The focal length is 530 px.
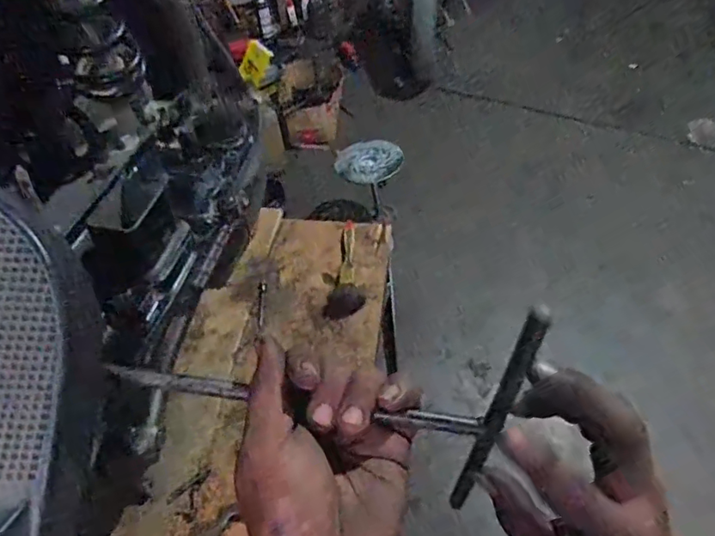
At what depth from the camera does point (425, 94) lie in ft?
7.617

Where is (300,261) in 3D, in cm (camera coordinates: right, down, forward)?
(-8.5, -1.0, 79.9)

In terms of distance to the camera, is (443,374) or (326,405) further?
(443,374)

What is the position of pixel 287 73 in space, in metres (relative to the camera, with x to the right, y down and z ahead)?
(-0.258, -0.716, 1.965)

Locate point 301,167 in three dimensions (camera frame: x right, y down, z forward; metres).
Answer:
(-0.215, -0.382, 2.038)

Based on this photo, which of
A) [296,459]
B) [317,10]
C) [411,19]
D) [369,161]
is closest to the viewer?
[296,459]

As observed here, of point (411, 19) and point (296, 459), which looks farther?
point (411, 19)

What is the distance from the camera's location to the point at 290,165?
1.997 m

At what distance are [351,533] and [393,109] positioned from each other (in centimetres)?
227.4

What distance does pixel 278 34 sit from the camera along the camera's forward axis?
2420 mm

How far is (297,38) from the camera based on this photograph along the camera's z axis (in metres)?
2.447

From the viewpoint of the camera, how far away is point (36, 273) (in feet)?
0.734

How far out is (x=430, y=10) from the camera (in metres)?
1.930

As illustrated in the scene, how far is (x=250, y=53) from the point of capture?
2.094 m

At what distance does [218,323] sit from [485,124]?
1814 mm

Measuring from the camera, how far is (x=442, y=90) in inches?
89.89

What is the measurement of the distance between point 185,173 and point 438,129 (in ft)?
6.663

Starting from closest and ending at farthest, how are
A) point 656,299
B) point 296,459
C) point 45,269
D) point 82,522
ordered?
point 45,269 < point 296,459 < point 82,522 < point 656,299

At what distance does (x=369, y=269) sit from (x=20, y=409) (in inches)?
22.99

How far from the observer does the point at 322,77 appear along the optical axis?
1998mm

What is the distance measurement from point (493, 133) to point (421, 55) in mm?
480

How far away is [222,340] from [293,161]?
1371 mm

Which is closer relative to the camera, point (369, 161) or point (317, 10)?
point (369, 161)
